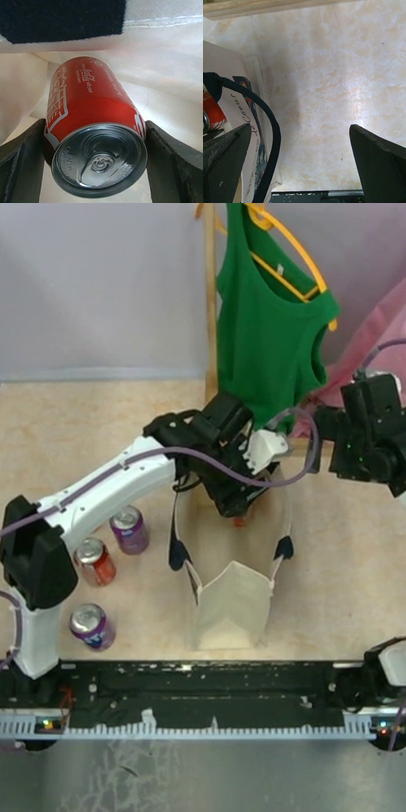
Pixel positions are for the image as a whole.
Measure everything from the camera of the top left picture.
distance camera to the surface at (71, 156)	4.3 in.
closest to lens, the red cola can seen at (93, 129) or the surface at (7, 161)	The surface at (7, 161).
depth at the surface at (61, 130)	4.2 in.
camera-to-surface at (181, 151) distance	3.5 in.
